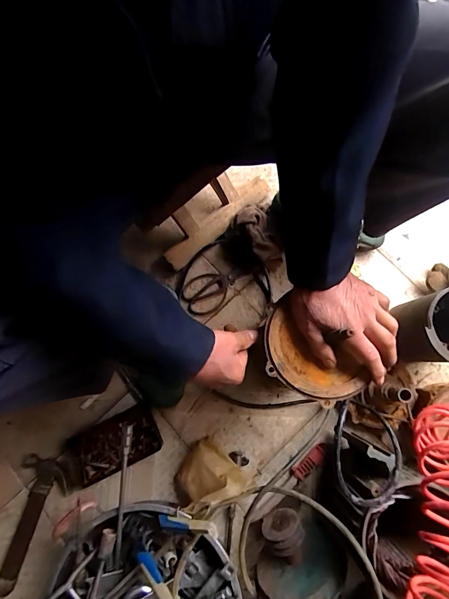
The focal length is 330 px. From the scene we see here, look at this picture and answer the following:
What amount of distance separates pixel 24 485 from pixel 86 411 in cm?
20.5

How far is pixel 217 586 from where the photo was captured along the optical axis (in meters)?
0.546

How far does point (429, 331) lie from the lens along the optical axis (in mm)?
567

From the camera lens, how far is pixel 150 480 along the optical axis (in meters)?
0.690

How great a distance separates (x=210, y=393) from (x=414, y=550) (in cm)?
43.4

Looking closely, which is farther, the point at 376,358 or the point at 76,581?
the point at 76,581

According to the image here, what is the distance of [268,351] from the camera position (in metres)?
0.431

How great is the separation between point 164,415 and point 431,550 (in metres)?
0.528

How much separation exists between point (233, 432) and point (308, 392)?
352mm

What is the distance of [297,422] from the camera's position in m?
0.718

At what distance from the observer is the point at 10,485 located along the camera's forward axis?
2.330ft

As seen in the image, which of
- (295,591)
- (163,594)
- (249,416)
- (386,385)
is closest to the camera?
(163,594)

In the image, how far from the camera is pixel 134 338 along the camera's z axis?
0.307 m

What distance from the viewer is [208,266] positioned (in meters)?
0.781

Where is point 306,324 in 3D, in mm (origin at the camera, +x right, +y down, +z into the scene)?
(104, 31, 414)

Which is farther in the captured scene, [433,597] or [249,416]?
[249,416]

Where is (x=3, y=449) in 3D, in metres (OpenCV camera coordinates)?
(-0.484, 0.329, 0.717)

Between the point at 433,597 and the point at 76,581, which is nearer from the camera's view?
the point at 433,597

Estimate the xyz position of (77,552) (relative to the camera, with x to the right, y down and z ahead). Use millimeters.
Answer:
(-256, 440, 569)

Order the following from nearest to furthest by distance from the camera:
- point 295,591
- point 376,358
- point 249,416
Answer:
1. point 376,358
2. point 295,591
3. point 249,416

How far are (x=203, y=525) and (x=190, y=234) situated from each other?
555 millimetres

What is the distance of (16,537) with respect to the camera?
2.239 ft

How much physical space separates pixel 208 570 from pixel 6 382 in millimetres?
495
